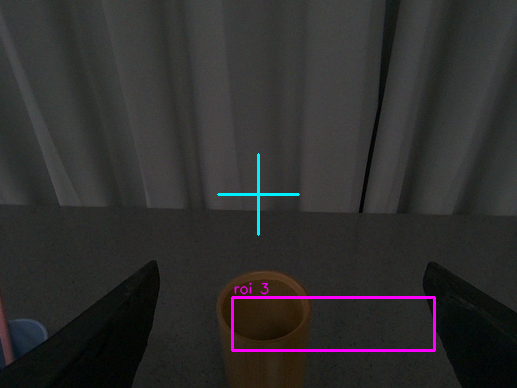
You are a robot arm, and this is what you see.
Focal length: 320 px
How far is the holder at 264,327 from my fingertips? 26.5cm
